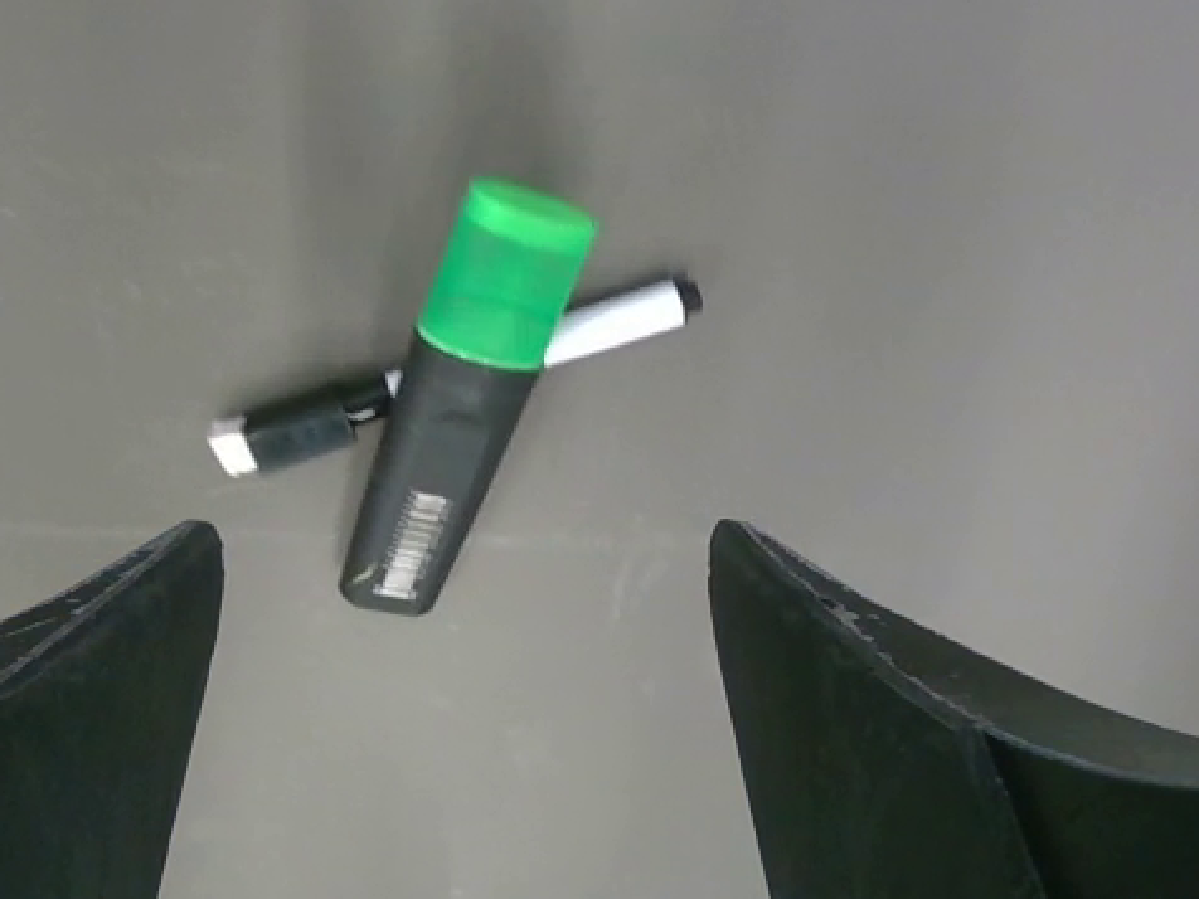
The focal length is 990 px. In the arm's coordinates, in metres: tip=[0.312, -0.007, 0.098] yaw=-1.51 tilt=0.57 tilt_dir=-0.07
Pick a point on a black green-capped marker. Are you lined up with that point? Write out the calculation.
Black green-capped marker: pixel (447, 436)
Spot straight below the gripper: (443, 423)
Offset right in the picture ≈ 0.001 m
Offset up in the picture ≈ -0.003 m
Picture right, in the arm's axes = (cos(yaw), sin(yaw)) = (cos(-1.51), sin(-1.51)) = (0.061, -0.998)
Picture up, in the arm's axes = (-sin(yaw), cos(yaw)) = (0.998, 0.061)
Move = offset right · picture right + offset up · picture up = 0.001 · (0.061, -0.998) + (-0.003) · (0.998, 0.061) = (-0.003, -0.001) m
New position = tip + move = (0.312, -0.007) + (-0.003, -0.001) = (0.309, -0.008) m
Length of the move = √((-0.003)² + (-0.001)²) = 0.003 m
Lined up (within 0.02 m)? 0.003 < 0.02, so yes
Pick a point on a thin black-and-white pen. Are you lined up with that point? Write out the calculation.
Thin black-and-white pen: pixel (618, 321)
Spot straight below the gripper: (443, 423)
Offset right in the picture ≈ 0.038 m
Offset up in the picture ≈ 0.018 m
Picture right, in the arm's axes = (cos(yaw), sin(yaw)) = (cos(-1.51), sin(-1.51)) = (0.061, -0.998)
Picture up, in the arm's axes = (-sin(yaw), cos(yaw)) = (0.998, 0.061)
Move = offset right · picture right + offset up · picture up = 0.038 · (0.061, -0.998) + 0.018 · (0.998, 0.061) = (0.020, -0.037) m
New position = tip + move = (0.312, -0.007) + (0.020, -0.037) = (0.332, -0.044) m
Length of the move = √(0.020² + (-0.037)²) = 0.042 m
Lined up (within 0.02 m)? 0.042 ≥ 0.02, so no
